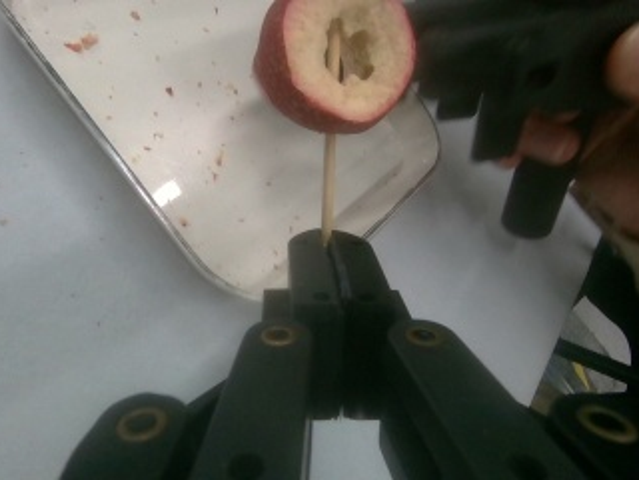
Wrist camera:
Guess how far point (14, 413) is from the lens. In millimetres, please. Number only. 99
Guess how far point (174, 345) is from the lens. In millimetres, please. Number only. 127
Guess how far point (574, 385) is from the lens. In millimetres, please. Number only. 1384
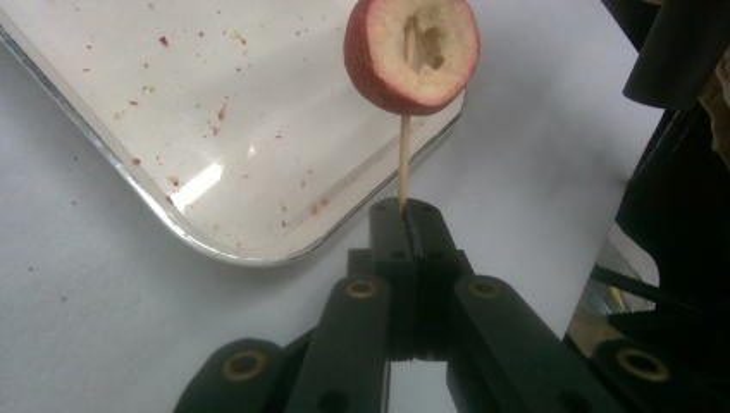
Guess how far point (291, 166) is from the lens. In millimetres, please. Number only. 136
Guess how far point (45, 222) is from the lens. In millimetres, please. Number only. 96
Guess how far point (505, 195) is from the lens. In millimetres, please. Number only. 196
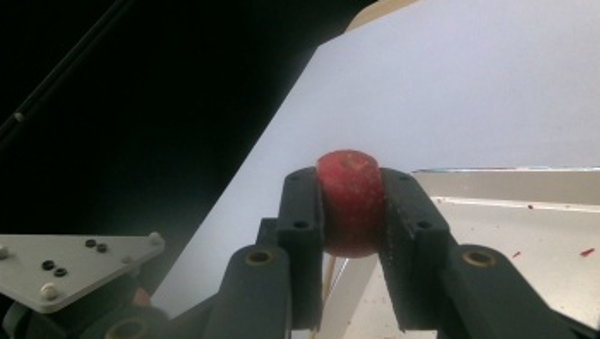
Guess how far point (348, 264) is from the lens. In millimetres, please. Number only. 220
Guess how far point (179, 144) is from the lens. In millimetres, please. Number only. 1055
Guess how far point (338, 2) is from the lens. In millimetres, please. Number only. 1250
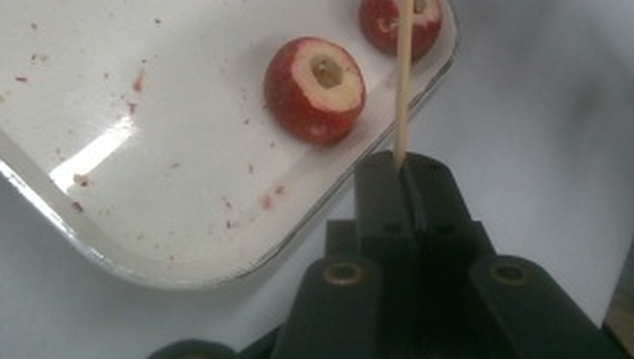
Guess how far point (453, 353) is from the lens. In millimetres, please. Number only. 78
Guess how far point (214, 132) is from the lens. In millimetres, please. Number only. 138
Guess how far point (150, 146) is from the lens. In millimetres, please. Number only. 129
